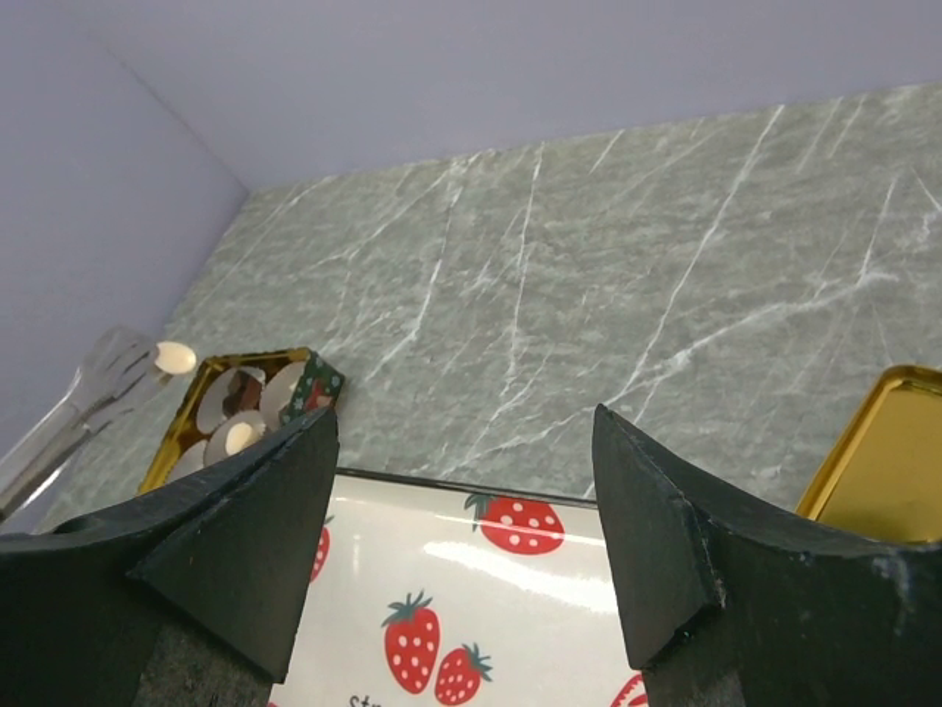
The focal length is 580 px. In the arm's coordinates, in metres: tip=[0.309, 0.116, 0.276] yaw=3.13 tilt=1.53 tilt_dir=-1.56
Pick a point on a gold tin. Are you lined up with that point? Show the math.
Gold tin: at (877, 485)
Going straight down, the gripper lands at: (684, 625)
Offset right in the picture ≈ 0.122 m
Offset up in the picture ≈ 0.062 m
Picture right, in the arm's axes = (cos(yaw), sin(yaw)) = (cos(3.13), sin(3.13)) = (-1.000, 0.012)
Picture up, in the arm's axes = (-sin(yaw), cos(yaw)) = (-0.012, -1.000)
Move = offset right × picture right + offset up × picture up = 0.122 × (-1.000, 0.012) + 0.062 × (-0.012, -1.000) = (-0.123, -0.061) m
Target = tip + move = (0.309, 0.116) + (-0.123, -0.061) = (0.186, 0.055) m
Length of the move = √((-0.123)² + (-0.061)²) = 0.137 m
Lined up (within 0.02 m)? 0.137 ≥ 0.02, so no
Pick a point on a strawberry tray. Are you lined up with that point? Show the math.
Strawberry tray: at (457, 595)
Going straight down, the gripper lands at: (684, 625)
Offset right in the picture ≈ -0.151 m
Offset up in the picture ≈ 0.032 m
Picture right, in the arm's axes = (cos(yaw), sin(yaw)) = (cos(3.13), sin(3.13)) = (-1.000, 0.012)
Picture up, in the arm's axes = (-sin(yaw), cos(yaw)) = (-0.012, -1.000)
Move = offset right × picture right + offset up × picture up = -0.151 × (-1.000, 0.012) + 0.032 × (-0.012, -1.000) = (0.151, -0.034) m
Target = tip + move = (0.309, 0.116) + (0.151, -0.034) = (0.460, 0.082) m
Length of the move = √(0.151² + (-0.034)²) = 0.155 m
Lined up (within 0.02 m)? 0.155 ≥ 0.02, so no
